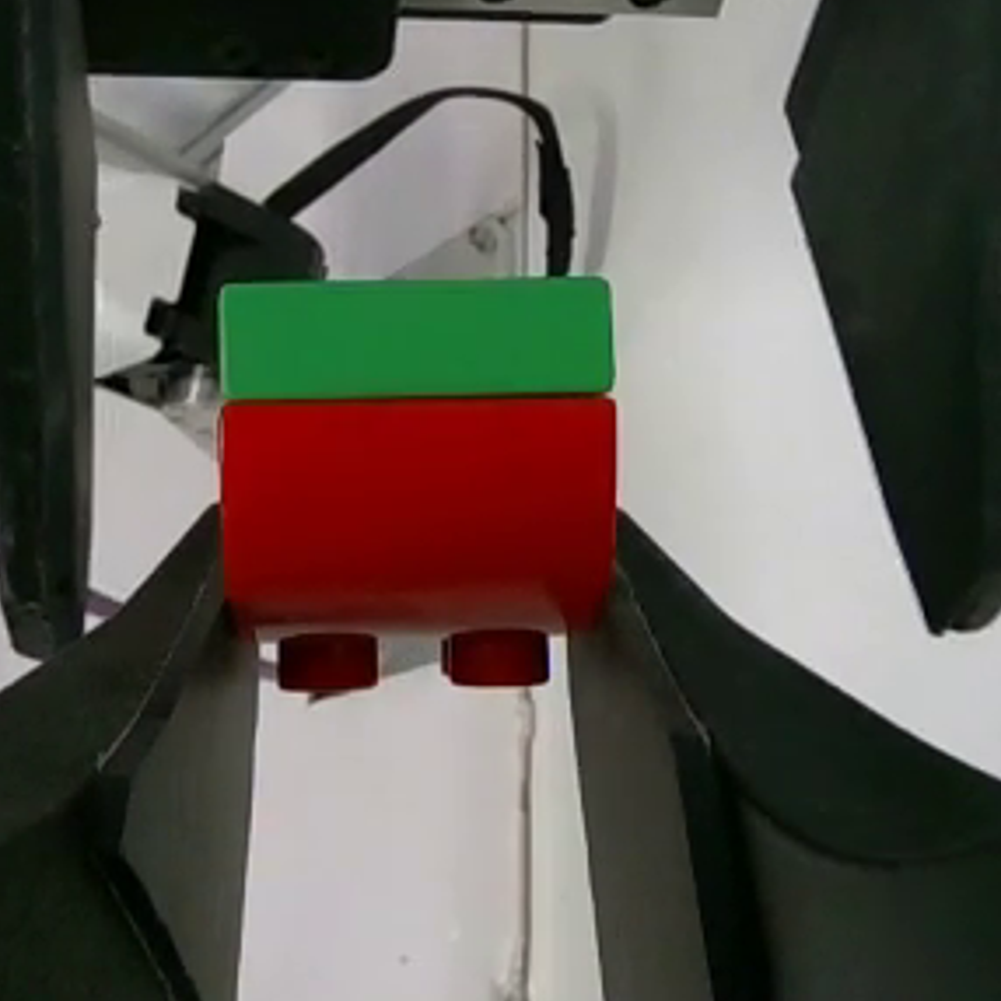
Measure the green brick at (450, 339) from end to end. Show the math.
Actual span ~ 3.1 cm
Edge pixels: (221, 342), (610, 337)
Span in pixels = sqrt((610 - 221)**2 + (342 - 337)**2) = 389 px
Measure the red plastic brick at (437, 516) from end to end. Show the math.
Actual span ~ 3.1 cm
Edge pixels: (225, 516), (614, 516)
Span in pixels = 614 - 225 = 389 px
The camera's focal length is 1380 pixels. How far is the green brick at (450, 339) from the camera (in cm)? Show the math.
Distance from the camera = focal length * actual span / span in pixels = 1380 * 3.1 / 389 = 11.0 cm
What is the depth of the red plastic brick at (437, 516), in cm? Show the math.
Distance from the camera = focal length * actual span / span in pixels = 1380 * 3.1 / 389 = 11.0 cm
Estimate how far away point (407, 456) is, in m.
0.109
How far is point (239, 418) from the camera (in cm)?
10.9
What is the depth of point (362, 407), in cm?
10.8
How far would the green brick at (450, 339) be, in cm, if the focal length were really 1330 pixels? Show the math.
Distance from the camera = focal length * actual span / span in pixels = 1330 * 3.1 / 389 = 10.6 cm
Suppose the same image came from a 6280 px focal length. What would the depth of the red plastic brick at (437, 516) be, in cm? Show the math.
Distance from the camera = focal length * actual span / span in pixels = 6280 * 3.1 / 389 = 50.0 cm
